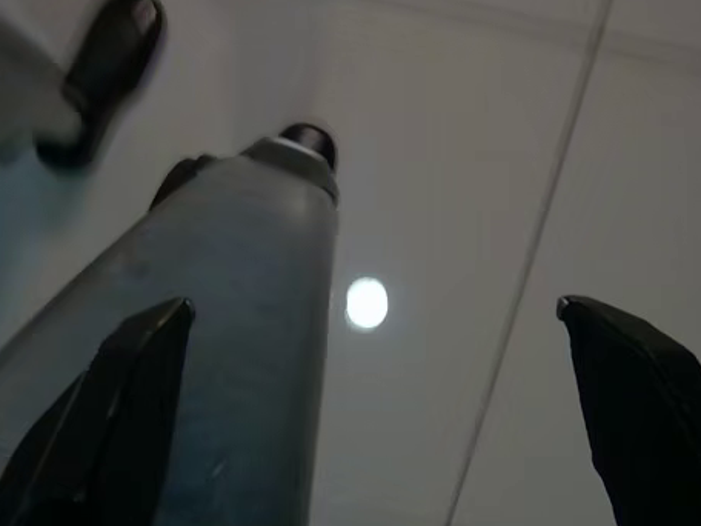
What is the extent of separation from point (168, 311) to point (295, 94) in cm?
53.4

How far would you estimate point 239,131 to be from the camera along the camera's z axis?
61.9cm

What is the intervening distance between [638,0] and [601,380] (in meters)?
0.617

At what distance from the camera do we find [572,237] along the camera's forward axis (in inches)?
26.23

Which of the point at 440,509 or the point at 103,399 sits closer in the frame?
the point at 103,399

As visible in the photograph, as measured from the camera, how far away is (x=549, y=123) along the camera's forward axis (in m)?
0.632

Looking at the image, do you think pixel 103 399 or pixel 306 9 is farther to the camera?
pixel 306 9

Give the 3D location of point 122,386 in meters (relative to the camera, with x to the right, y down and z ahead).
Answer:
(-0.030, 0.016, 0.082)

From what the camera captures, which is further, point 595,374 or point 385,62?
point 385,62

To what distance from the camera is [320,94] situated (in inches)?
23.80

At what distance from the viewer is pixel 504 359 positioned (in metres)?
0.698

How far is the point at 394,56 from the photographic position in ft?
1.981

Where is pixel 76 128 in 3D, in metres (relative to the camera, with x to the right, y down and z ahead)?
(-0.263, -0.129, 0.579)

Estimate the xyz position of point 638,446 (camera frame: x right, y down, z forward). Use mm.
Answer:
(41, 26, 90)

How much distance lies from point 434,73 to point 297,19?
0.476 feet

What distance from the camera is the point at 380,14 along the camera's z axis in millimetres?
596

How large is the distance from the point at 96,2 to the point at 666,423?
2.103 feet

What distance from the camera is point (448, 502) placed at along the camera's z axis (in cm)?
74.2

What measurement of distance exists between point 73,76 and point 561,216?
0.510m

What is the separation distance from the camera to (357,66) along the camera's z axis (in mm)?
600

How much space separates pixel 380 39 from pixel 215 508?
1.843ft
